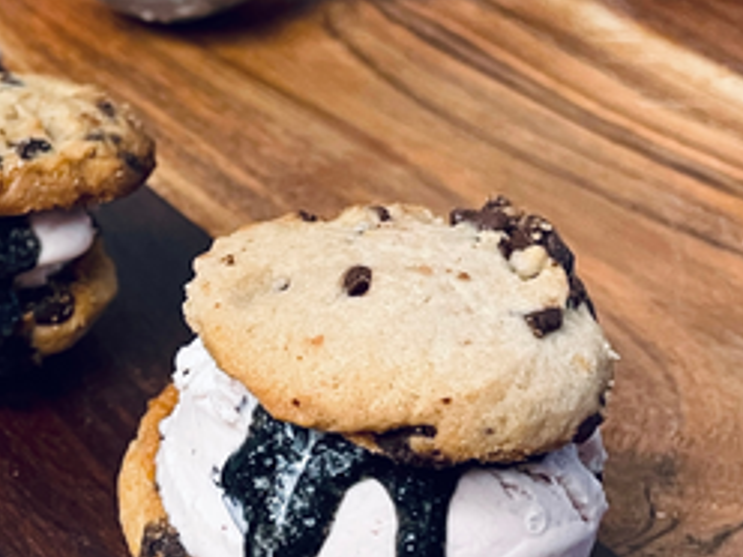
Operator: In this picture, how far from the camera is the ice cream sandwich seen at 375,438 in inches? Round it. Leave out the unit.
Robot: 14
